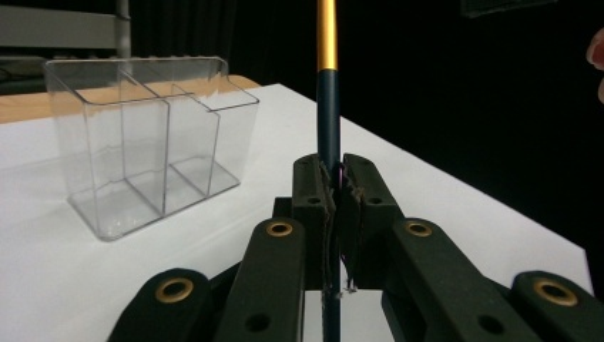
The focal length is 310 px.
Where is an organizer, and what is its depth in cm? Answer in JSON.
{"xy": [154, 114], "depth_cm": 18.3}
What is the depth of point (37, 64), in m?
1.676
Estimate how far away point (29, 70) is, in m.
1.598
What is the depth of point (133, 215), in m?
0.214
